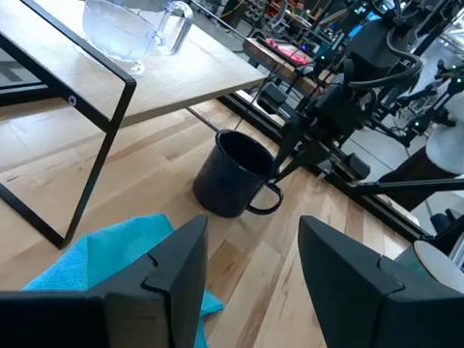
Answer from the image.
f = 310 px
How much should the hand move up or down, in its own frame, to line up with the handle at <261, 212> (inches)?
6.5 inches down
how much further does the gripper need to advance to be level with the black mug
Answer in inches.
roughly 10.8 inches
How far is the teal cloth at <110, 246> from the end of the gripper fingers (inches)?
roughly 9.1 inches
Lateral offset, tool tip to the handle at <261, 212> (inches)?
1.5 inches right
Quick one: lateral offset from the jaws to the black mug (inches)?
0.3 inches left
